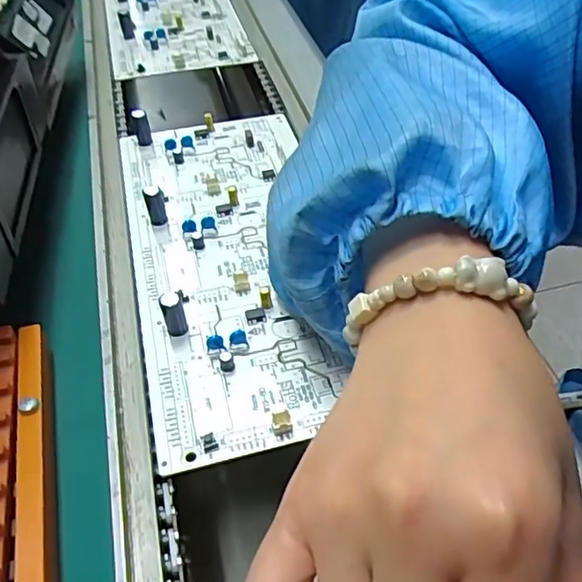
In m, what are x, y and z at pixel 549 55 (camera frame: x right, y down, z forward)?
(0.112, -0.101, 0.252)

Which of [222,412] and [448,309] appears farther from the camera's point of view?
[222,412]

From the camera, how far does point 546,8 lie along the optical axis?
24.9cm

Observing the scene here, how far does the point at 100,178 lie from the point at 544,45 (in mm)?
247

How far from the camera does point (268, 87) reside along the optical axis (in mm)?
450

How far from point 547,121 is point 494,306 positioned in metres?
0.127

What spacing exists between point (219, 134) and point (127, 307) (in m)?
0.165

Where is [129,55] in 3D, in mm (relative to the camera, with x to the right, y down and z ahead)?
(-130, -190, 490)

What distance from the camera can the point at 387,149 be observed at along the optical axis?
20.6 cm

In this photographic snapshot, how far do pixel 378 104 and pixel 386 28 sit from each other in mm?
79

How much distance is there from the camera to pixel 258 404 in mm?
247

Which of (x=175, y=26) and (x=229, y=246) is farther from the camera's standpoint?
(x=175, y=26)

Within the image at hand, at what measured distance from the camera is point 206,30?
1.690 feet

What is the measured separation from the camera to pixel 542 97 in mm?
261

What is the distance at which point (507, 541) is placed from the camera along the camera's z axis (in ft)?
0.398

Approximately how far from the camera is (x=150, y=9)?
0.555 m

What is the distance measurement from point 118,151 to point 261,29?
0.585ft

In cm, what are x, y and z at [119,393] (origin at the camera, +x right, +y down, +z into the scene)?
(-7.1, 4.3, 24.6)

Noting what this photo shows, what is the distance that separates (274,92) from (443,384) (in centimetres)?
33.2

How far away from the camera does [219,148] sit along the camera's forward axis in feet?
1.270

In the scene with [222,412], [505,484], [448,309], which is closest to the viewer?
[505,484]

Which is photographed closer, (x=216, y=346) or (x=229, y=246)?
(x=216, y=346)

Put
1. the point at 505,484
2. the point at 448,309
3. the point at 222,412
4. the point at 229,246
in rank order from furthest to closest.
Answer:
the point at 229,246 → the point at 222,412 → the point at 448,309 → the point at 505,484
